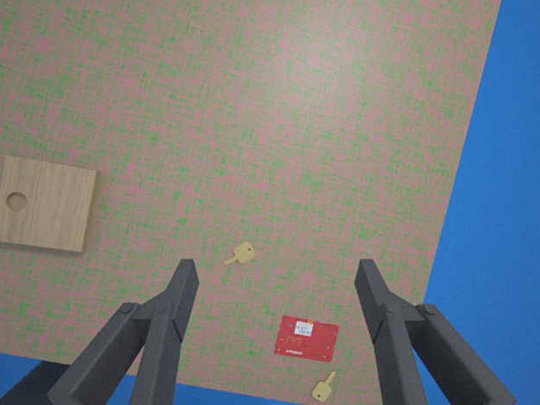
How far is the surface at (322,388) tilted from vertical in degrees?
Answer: 89
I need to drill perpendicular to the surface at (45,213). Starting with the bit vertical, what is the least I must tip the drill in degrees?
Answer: 0
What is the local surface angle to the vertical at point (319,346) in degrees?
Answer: 90
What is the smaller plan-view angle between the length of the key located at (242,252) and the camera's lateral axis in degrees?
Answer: 28
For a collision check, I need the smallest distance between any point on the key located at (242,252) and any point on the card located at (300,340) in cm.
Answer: 9
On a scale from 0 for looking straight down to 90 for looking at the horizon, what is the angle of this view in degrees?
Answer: 9
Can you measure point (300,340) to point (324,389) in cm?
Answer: 8
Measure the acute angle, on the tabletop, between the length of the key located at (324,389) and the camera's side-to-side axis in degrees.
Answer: 53
